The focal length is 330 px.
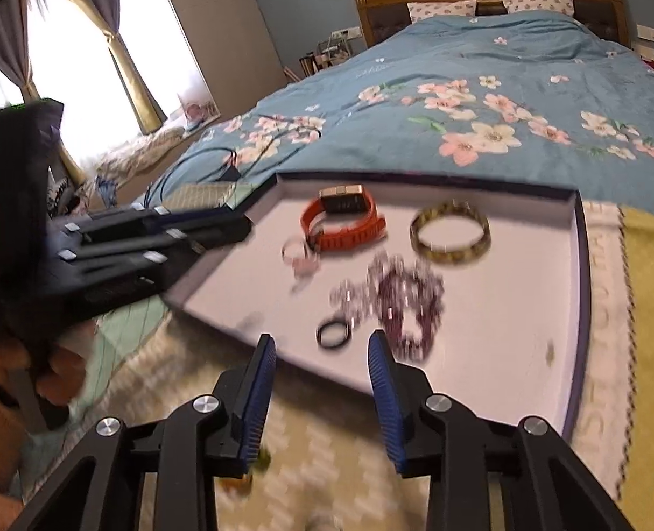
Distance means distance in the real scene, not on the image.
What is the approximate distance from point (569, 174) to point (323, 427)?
44.1 centimetres

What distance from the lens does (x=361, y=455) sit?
0.147 metres

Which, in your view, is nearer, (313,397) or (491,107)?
(313,397)

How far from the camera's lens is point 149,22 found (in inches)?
70.30

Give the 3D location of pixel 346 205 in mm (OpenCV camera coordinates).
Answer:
(17, -53, 293)

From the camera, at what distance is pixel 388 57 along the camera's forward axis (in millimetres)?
1308

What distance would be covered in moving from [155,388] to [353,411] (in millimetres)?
153

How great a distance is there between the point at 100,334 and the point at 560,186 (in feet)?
1.451

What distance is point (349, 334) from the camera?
203 millimetres

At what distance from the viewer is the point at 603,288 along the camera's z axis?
0.529 ft

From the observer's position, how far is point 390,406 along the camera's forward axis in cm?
8.3

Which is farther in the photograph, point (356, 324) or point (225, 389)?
point (356, 324)

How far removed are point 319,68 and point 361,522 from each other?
2604 millimetres

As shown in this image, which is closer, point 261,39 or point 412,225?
point 412,225

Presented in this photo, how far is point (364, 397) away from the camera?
0.156 m

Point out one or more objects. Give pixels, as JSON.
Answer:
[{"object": "black ring", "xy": [333, 334]}]

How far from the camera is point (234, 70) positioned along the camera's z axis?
2.248 meters

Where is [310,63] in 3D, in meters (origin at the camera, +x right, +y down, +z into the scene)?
(-0.119, -1.530, 2.166)
